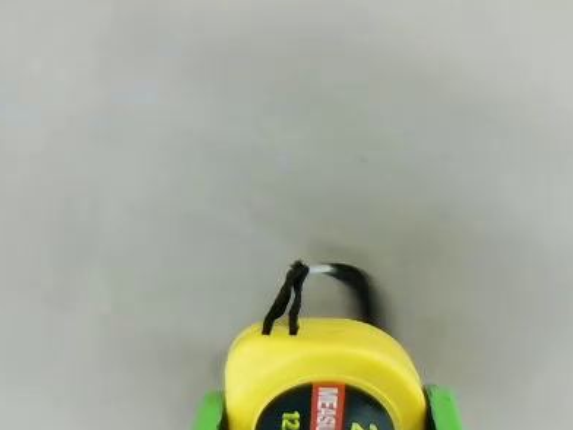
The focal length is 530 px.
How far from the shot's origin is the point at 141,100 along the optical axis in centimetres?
17.9

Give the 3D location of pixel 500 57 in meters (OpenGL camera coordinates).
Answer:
(0.072, 0.055, -0.166)

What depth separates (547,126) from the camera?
0.170 meters

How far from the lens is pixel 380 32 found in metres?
0.168

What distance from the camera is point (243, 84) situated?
17.5 cm

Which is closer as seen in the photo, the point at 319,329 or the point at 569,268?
the point at 319,329

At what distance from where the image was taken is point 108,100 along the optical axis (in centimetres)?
18.0

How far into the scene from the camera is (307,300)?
18.9 centimetres

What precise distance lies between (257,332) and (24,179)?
118 mm

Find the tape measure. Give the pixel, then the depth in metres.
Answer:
[322,400], 0.121 metres

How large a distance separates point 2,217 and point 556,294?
21.8cm

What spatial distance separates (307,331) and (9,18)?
0.160 meters

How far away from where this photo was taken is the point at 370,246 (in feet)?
0.603

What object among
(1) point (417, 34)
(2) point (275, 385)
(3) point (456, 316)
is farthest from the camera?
(3) point (456, 316)

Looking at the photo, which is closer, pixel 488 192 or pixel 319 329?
pixel 319 329

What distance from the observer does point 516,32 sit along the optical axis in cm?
16.4

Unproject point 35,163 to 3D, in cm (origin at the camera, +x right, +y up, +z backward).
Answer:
(-9.5, 2.1, -18.7)

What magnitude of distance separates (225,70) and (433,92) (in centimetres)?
7.0
